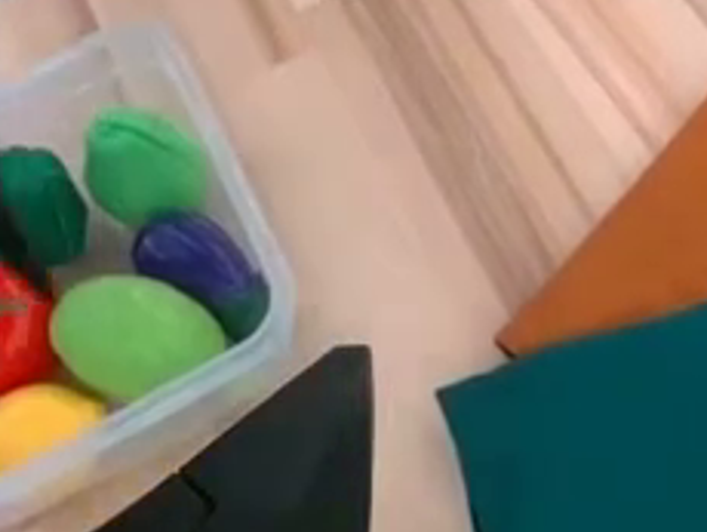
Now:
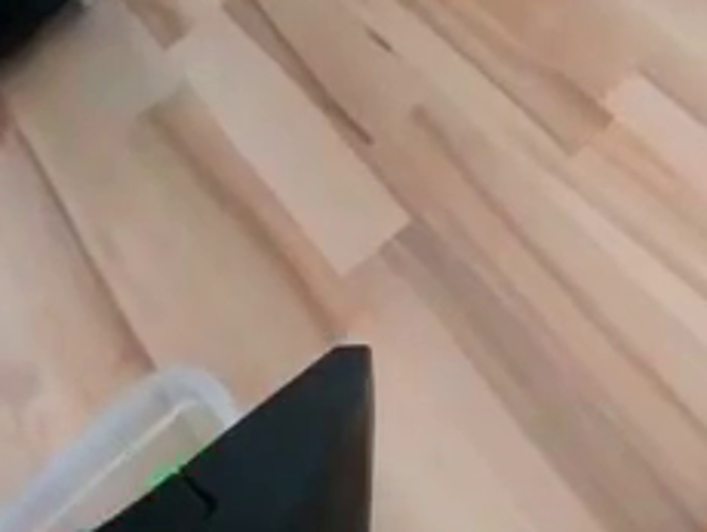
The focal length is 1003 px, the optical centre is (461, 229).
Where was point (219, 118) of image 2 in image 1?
out of view
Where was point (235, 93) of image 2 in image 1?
out of view
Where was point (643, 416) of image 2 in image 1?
[529, 172]
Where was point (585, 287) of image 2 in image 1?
[508, 62]
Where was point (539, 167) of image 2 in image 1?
out of view
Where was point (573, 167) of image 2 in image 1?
out of view
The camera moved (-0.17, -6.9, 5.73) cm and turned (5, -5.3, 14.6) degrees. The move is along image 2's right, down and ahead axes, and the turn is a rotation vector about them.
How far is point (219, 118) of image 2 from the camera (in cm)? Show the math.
Match in image 1: out of view, so can't triangulate
Depth ~ 53.0 cm
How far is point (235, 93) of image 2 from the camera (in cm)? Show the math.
Match in image 1: out of view, so can't triangulate
Depth ~ 53.5 cm
